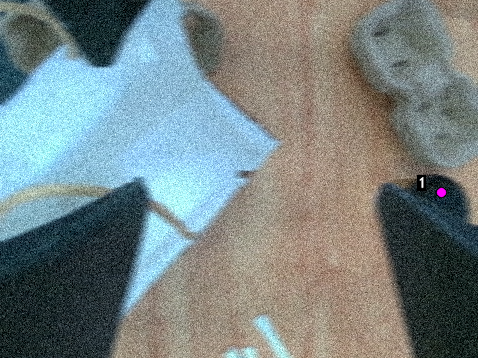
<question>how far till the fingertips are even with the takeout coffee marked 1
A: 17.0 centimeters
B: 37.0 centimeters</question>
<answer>A: 17.0 centimeters</answer>
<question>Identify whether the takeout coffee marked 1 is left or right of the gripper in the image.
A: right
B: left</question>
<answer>A: right</answer>
